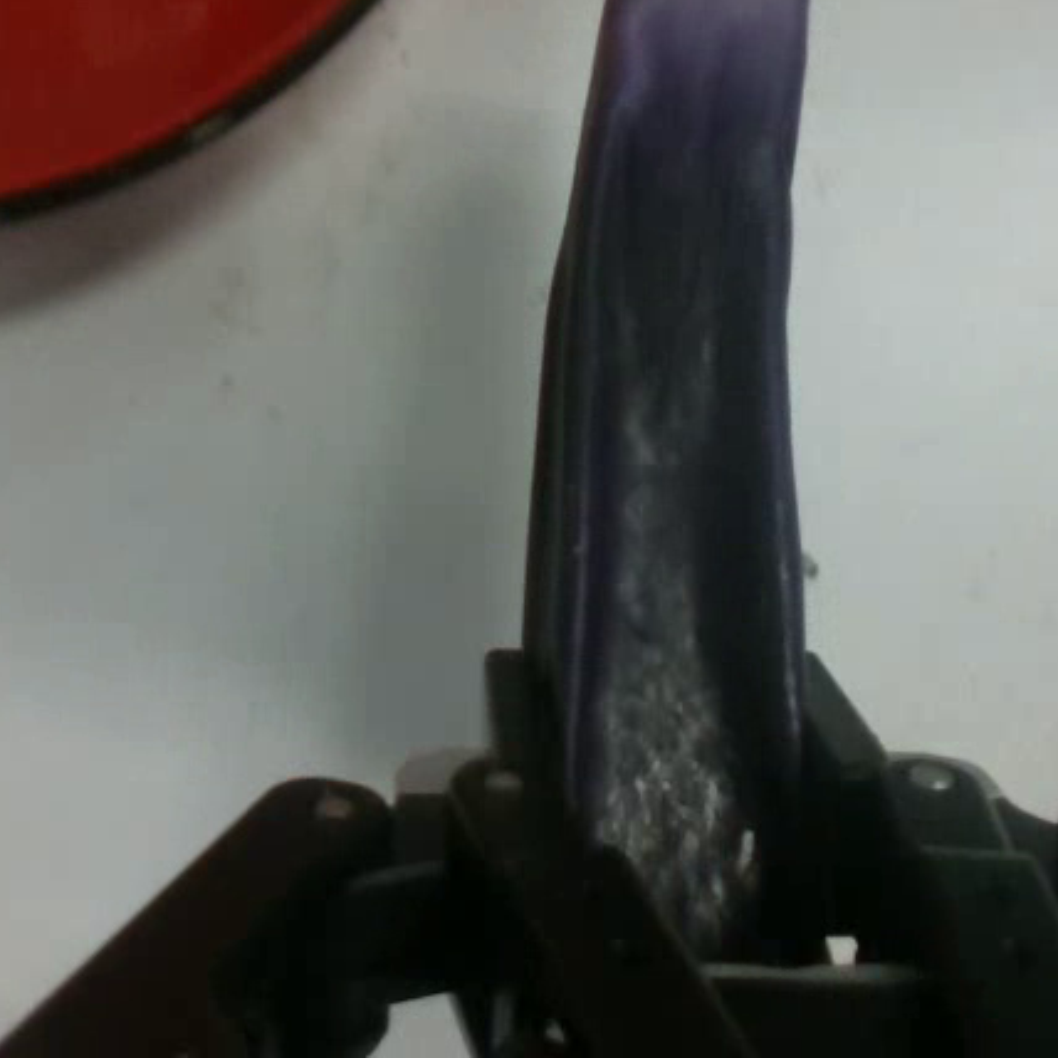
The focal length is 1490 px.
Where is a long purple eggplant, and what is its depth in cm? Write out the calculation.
Location: (666, 550)
Opposite edges: (539, 413), (786, 415)
Apparent size = √((786 - 539)² + (415 - 413)²) = 247 px
Real size ≈ 2.8 cm
Distance from the camera = focal length × real size / apparent size = 1490 × 2.8 / 247 = 16.9 cm
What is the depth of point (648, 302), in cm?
17.3
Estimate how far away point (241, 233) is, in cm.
29.5
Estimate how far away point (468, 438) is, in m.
0.286
